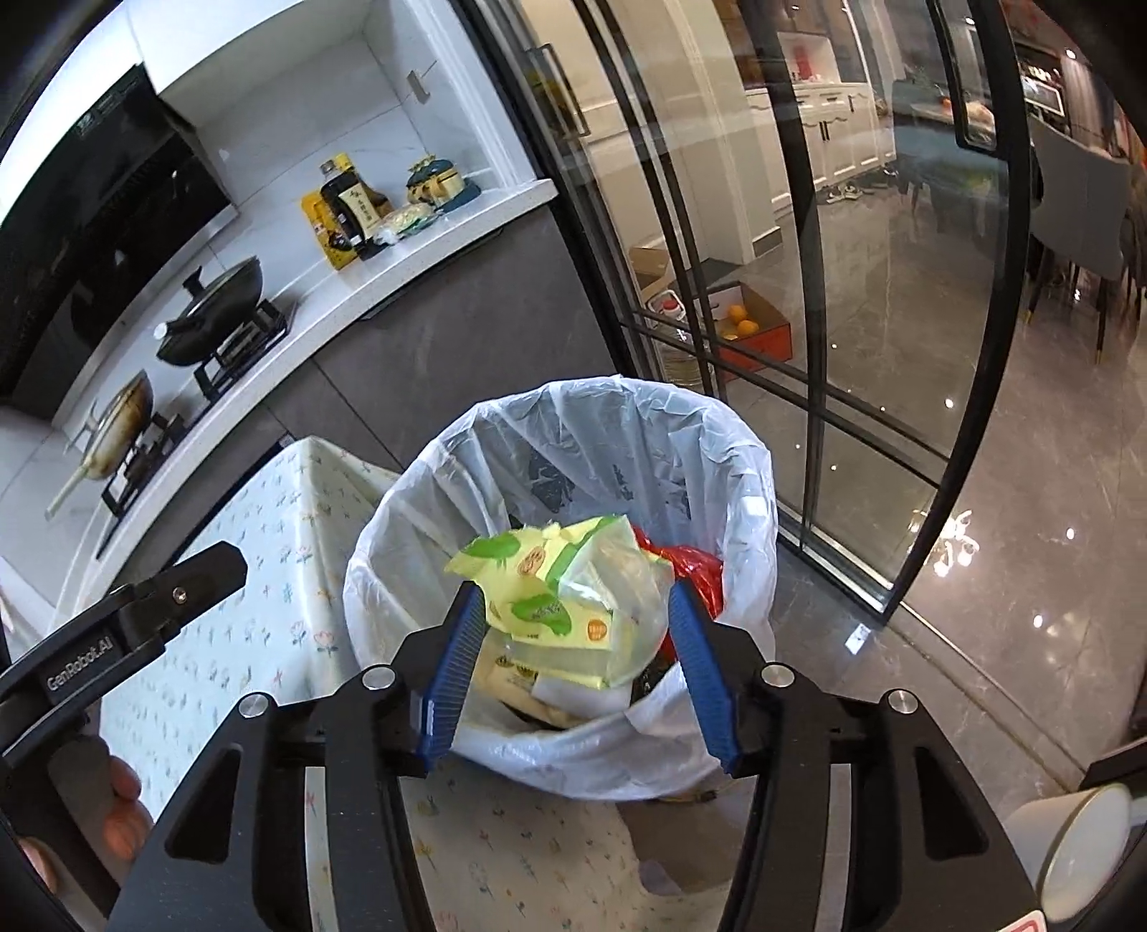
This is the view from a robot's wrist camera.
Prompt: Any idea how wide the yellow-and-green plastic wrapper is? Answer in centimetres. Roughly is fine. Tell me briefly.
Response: 10 cm, roughly.

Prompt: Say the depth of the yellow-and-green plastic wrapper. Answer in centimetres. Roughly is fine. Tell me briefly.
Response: Depth: 22 cm.

